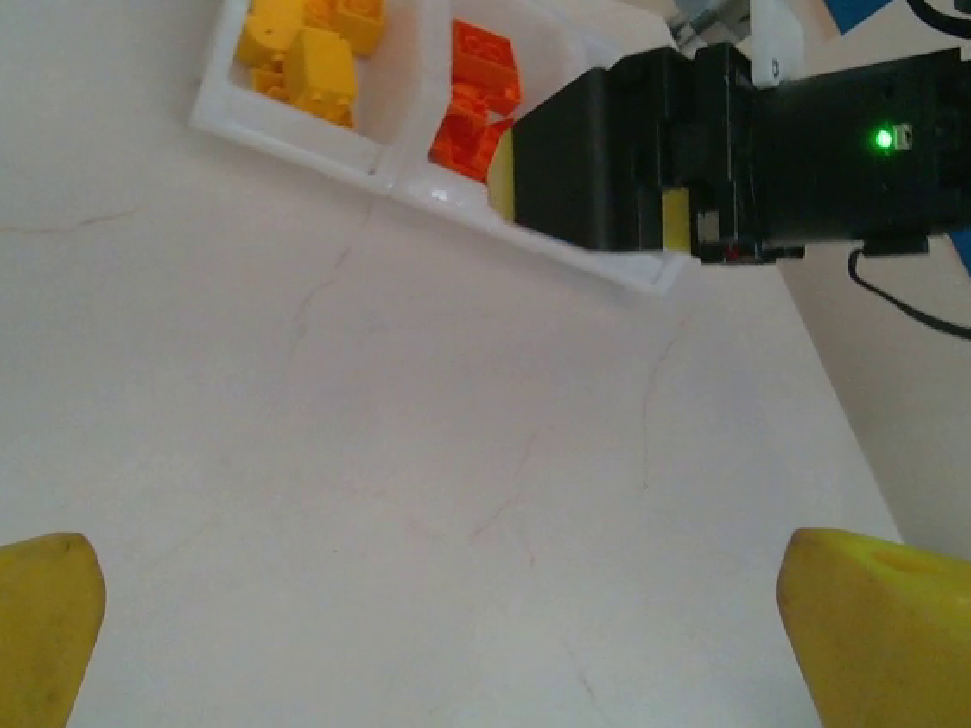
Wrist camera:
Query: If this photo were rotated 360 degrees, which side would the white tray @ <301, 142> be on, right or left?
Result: left
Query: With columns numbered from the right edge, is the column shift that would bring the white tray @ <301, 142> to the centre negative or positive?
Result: negative
